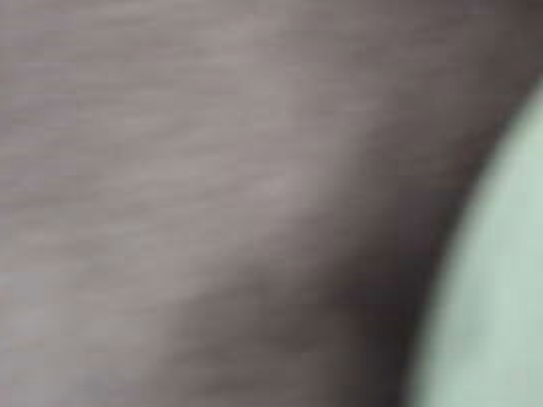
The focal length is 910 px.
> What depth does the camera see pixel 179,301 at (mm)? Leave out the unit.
141
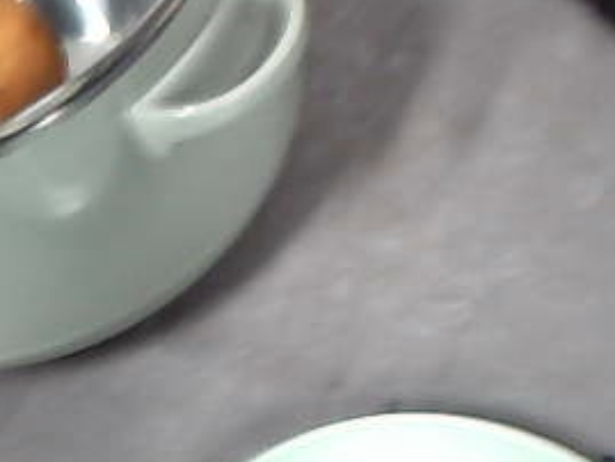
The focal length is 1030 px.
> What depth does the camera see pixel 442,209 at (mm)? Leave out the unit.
426
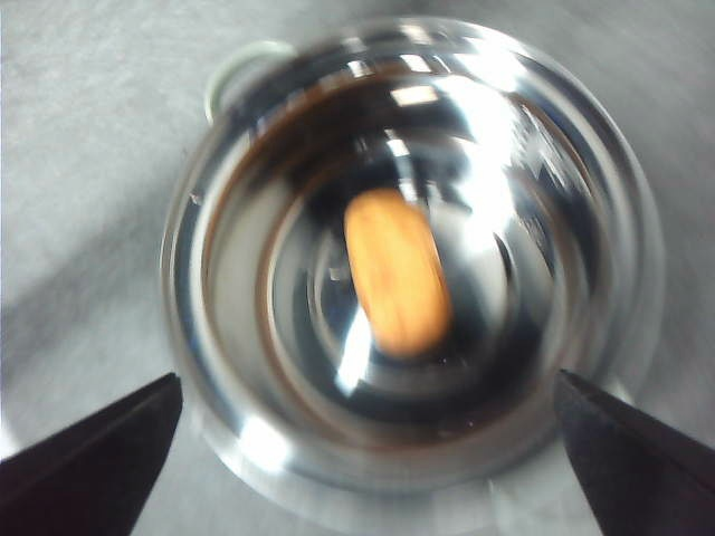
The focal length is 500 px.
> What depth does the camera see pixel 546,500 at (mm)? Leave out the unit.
316
